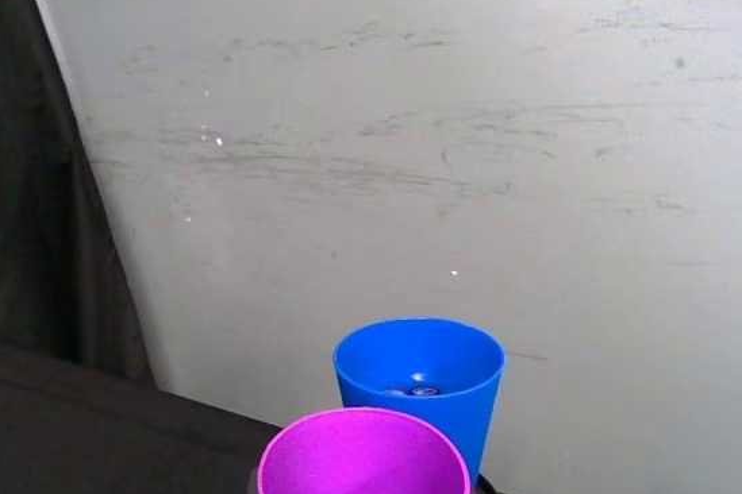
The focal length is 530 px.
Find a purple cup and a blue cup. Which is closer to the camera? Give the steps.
Purple cup: pixel (364, 489), depth ≈ 15.8 cm
Blue cup: pixel (433, 369), depth ≈ 23.1 cm
Depths: 15.8 < 23.1
Closer to the camera: purple cup
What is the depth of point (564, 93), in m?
0.466
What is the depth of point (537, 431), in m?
0.632
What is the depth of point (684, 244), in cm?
46.7
